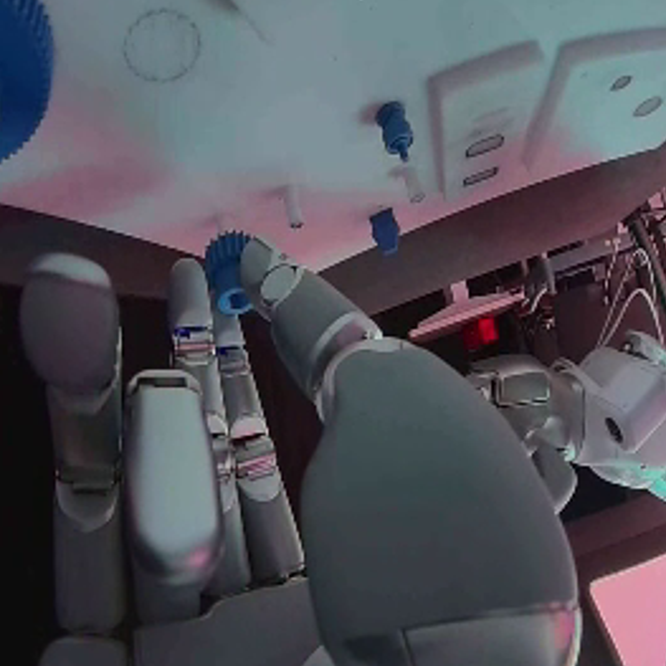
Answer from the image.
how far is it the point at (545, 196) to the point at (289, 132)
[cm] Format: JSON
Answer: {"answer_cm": 28.3}
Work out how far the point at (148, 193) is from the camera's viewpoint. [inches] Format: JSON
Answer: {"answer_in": 5.5}
